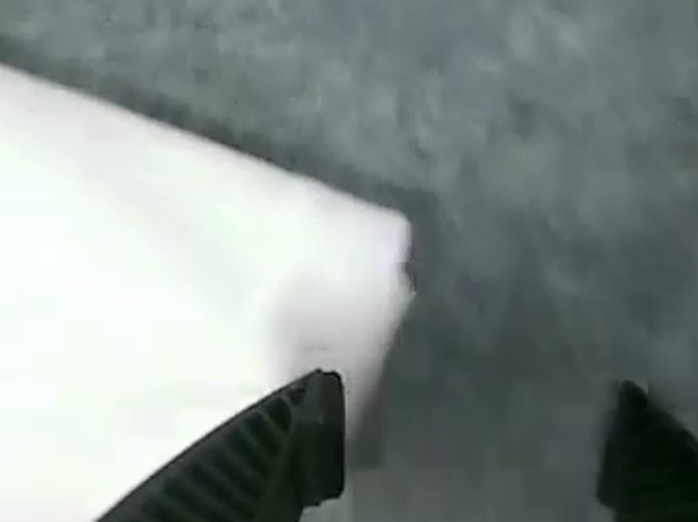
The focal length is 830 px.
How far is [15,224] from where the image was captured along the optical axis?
5.12 inches

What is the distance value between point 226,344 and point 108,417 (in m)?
0.022

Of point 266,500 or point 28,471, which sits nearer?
point 266,500

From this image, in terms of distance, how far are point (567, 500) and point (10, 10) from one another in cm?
11.9

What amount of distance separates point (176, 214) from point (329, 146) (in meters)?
0.026

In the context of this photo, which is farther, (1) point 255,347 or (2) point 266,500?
(1) point 255,347

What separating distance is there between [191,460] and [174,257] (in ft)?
0.123

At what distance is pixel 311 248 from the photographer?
0.134 m

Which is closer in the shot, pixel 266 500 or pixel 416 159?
pixel 266 500

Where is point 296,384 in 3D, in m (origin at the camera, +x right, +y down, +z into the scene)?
(-0.008, 0.018, 0.123)

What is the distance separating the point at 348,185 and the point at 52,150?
0.045m

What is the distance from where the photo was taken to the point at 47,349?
5.25 inches

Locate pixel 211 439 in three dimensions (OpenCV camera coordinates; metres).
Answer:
(-0.018, 0.023, 0.110)

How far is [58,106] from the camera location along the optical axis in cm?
12.8

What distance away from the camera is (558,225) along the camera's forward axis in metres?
0.137

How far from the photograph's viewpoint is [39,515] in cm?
13.7

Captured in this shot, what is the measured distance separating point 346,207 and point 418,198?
0.039ft

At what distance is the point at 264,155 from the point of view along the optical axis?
0.132 m

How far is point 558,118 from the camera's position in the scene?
134mm

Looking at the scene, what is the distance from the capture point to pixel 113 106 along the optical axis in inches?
5.09

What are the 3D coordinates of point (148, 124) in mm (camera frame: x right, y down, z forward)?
(-31, -21, 130)
